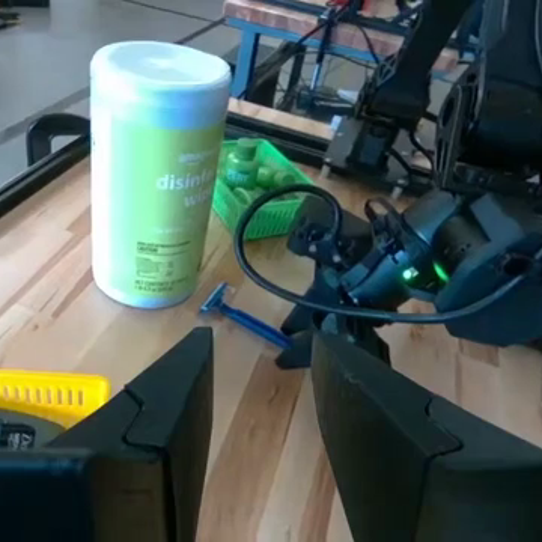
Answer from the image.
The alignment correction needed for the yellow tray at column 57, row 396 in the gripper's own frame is 0.12 m left and 0.14 m down.
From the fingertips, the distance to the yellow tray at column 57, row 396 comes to 0.26 m.
